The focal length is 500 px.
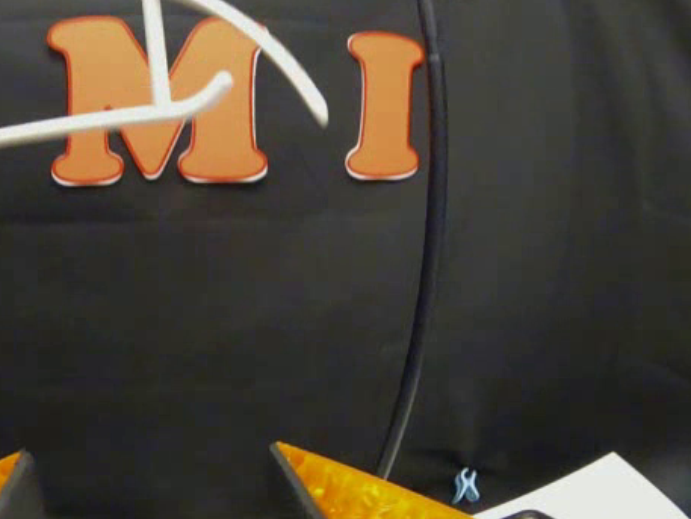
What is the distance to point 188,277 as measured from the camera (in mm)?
836

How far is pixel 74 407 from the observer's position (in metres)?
0.836

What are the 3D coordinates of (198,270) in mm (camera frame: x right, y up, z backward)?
(-263, -23, -840)

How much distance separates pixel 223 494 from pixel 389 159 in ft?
3.159

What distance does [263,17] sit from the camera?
75.4 cm

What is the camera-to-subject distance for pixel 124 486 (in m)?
0.959

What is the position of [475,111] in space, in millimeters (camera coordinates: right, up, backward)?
(317, 350, -1014)

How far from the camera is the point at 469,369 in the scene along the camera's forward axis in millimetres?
1205

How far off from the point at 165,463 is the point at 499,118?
116.7 centimetres

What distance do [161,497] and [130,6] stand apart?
4.015 feet

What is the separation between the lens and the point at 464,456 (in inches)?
52.80

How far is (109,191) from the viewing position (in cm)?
72.4

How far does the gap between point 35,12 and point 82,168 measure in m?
0.327

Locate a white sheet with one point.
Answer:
(588,507)

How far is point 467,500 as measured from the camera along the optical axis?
1384mm

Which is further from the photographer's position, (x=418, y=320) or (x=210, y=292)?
(x=210, y=292)

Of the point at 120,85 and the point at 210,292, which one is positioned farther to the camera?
the point at 210,292

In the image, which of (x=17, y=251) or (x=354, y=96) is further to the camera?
(x=354, y=96)
